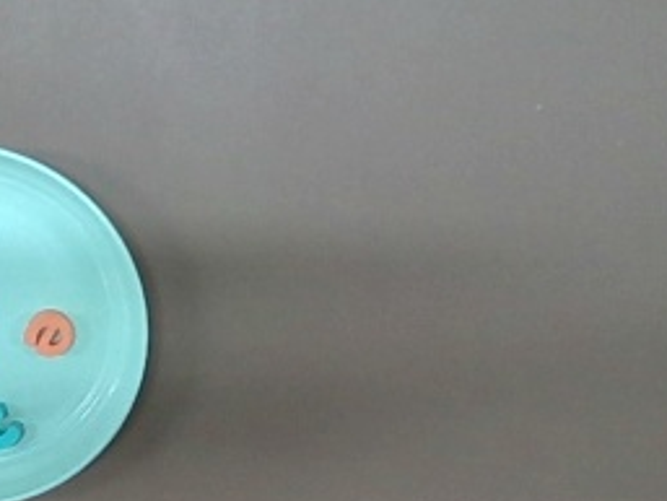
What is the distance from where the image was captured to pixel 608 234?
1.888ft

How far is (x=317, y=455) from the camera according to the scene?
0.571m

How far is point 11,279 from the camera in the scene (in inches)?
20.61

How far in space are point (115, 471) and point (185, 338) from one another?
0.283ft

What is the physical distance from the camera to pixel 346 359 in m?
0.564

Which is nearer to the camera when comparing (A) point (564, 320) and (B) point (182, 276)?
(B) point (182, 276)

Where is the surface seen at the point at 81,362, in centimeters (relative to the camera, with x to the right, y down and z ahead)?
(-13.7, 6.1, 53.4)

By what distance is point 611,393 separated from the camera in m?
0.591

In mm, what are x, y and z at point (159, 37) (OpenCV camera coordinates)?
(-92, -112, 521)

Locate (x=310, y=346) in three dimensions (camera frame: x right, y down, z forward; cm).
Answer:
(-1.4, 5.3, 56.0)

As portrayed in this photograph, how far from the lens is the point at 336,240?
55.3 centimetres

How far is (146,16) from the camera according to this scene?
0.519 meters

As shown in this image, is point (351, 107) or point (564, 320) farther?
point (564, 320)

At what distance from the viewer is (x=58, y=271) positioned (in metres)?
0.526

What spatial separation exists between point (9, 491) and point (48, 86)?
219 millimetres

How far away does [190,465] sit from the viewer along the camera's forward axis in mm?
560

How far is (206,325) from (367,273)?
9.2 cm

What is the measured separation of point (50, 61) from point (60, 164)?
0.180 ft

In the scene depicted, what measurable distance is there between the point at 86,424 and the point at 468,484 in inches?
8.59

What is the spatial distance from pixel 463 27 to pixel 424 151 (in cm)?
6.8
